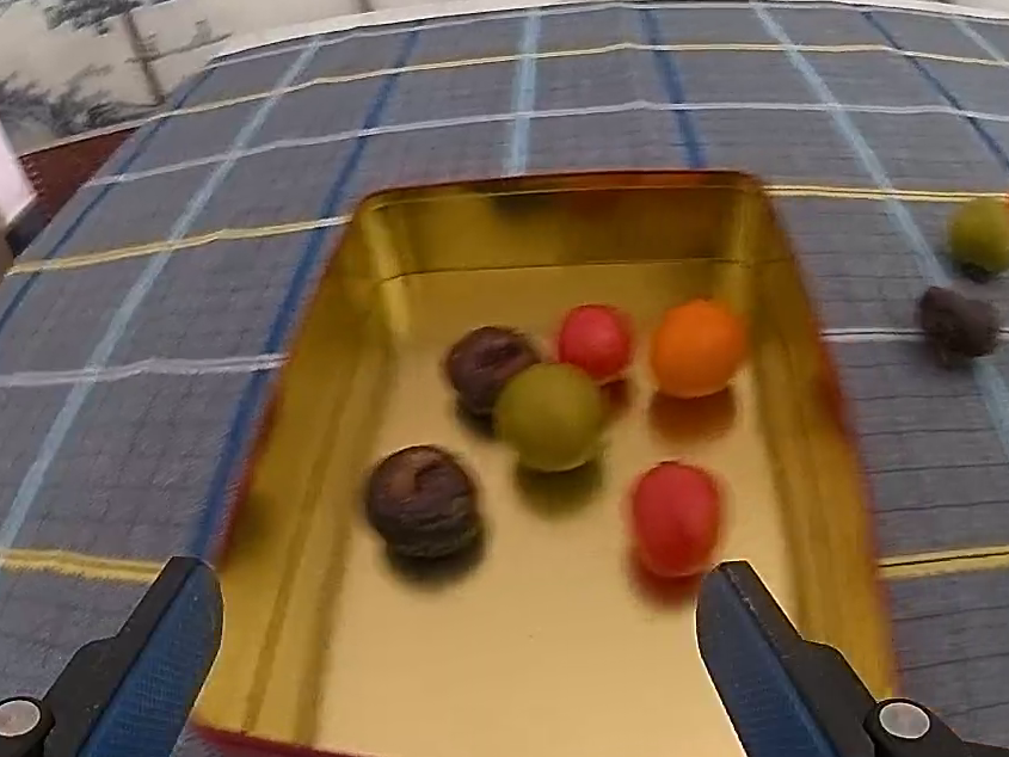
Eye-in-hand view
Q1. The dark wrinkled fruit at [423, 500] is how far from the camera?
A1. 8.8 in.

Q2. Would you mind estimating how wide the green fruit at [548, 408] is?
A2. 1.4 in.

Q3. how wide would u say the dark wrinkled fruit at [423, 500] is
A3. 1.4 in.

